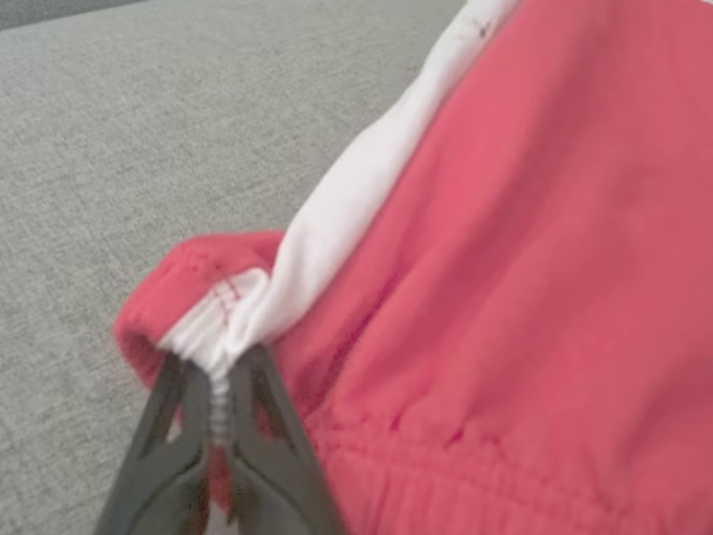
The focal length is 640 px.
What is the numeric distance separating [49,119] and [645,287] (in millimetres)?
160

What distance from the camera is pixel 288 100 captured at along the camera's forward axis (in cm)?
20.6

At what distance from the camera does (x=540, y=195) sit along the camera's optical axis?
0.15 metres

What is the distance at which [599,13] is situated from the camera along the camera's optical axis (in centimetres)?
20.2

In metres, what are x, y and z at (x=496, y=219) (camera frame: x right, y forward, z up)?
(0.027, 0.138, 0.010)

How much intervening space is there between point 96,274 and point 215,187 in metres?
0.04

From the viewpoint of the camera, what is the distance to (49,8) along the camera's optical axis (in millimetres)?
381

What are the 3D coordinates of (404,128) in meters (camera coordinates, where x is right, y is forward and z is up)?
(0.010, 0.150, 0.031)

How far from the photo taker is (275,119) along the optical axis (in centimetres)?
19.6

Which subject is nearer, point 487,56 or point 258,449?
point 258,449

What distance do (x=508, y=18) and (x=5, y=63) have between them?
0.522 ft

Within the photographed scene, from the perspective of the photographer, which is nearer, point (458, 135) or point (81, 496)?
point (81, 496)

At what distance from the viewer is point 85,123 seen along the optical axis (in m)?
0.18

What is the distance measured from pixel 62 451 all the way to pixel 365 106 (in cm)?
14.2

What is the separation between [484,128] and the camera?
155 millimetres

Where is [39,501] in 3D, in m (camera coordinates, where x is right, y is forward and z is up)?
(-0.055, 0.103, -0.042)

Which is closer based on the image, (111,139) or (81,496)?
(81,496)

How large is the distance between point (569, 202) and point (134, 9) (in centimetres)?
18.6

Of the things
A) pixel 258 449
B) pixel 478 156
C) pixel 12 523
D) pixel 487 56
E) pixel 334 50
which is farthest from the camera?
pixel 334 50

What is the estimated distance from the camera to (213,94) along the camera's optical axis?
203mm

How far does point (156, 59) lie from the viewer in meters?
0.22

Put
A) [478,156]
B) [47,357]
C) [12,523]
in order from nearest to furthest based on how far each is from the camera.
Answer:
[12,523], [47,357], [478,156]

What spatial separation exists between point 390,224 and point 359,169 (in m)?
0.01
